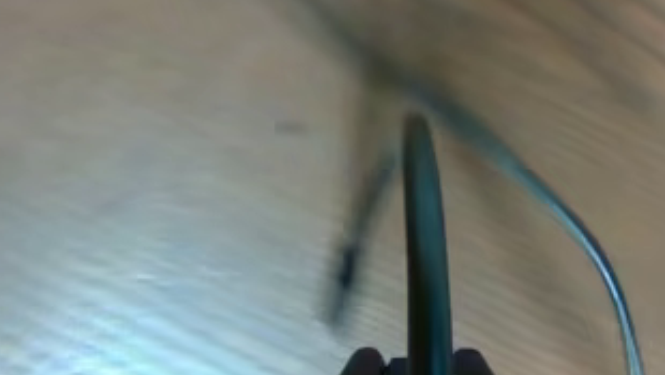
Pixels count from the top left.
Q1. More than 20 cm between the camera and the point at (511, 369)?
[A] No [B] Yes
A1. B

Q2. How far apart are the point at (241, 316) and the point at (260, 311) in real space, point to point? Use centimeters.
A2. 0.7 cm

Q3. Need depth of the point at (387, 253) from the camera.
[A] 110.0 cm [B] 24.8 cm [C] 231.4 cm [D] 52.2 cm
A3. B

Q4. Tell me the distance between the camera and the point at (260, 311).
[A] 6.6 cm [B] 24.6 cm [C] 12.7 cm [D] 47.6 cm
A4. B

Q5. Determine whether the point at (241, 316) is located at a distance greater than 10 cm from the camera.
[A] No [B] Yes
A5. B

